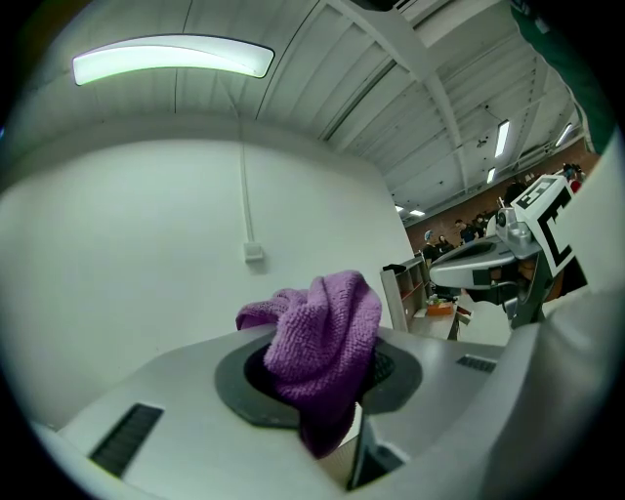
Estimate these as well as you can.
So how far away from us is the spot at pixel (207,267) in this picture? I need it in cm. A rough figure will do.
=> About 57 cm.
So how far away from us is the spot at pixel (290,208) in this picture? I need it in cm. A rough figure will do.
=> About 90 cm.
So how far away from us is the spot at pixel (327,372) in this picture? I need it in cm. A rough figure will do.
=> About 6 cm.
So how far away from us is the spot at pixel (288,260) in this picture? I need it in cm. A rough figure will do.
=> About 79 cm.
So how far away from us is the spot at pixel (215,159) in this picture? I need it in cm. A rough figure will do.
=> About 72 cm.
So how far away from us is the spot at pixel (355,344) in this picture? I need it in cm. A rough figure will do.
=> About 7 cm.
